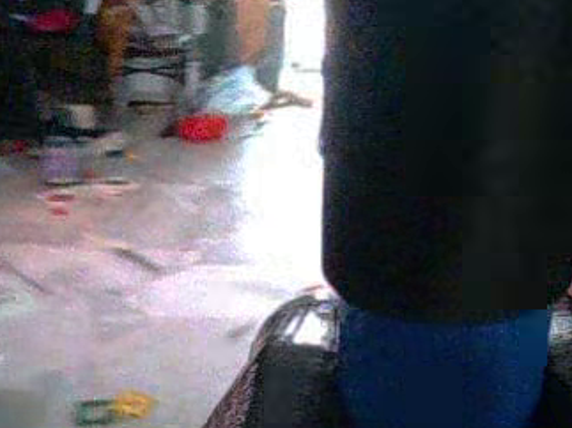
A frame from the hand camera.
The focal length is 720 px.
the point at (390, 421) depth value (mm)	63
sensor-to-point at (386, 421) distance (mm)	63
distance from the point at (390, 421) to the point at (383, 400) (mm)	2
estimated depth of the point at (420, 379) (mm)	60
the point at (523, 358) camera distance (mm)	60
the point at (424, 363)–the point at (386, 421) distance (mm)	7
